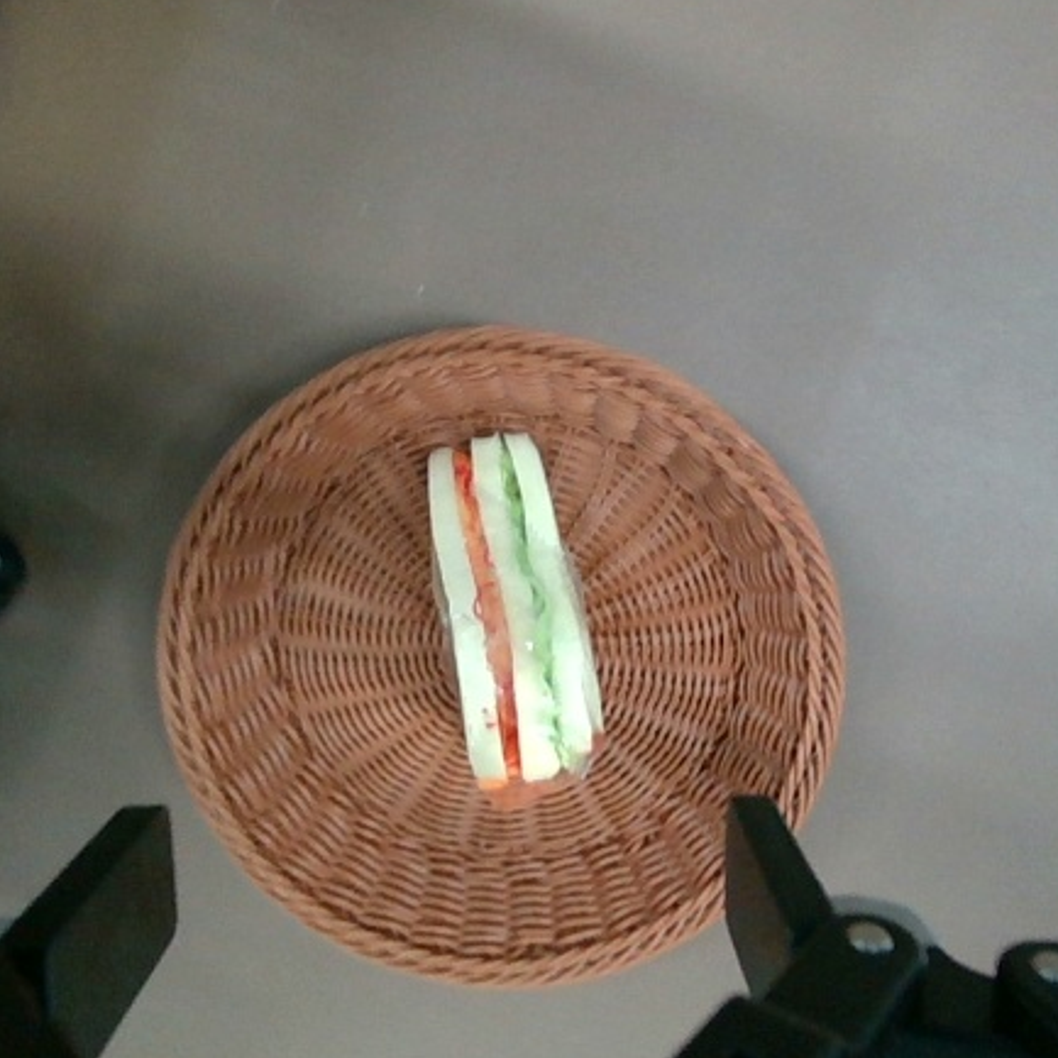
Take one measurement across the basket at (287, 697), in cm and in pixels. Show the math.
Real size ≈ 28.5 cm
Opposite edges: (281, 901), (719, 408)
Size in pixels = √((719 - 281)² + (901 - 408)²) = 659 px
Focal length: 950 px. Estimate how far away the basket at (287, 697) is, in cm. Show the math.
Depth = focal length · real size / size in pixels = 950 · 28.5 / 659 = 41.1 cm
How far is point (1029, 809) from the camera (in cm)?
46.8
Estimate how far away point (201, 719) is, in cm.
41.0
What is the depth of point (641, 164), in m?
0.42
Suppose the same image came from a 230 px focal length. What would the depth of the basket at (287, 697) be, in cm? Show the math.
Depth = focal length · real size / size in pixels = 230 · 28.5 / 659 = 9.9 cm
